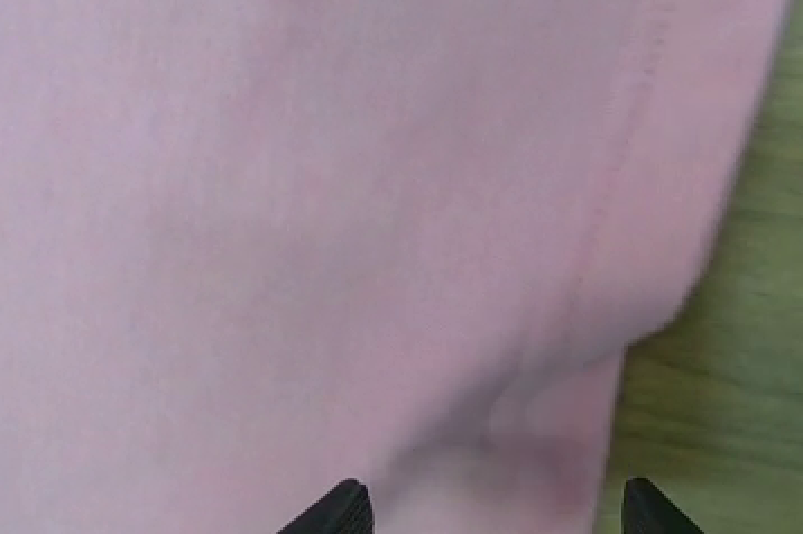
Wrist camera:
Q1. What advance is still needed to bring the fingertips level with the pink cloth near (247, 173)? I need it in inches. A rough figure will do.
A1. 2

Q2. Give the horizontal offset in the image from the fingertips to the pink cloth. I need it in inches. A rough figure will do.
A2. 2 left

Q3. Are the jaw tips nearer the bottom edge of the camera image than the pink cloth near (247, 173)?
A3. yes

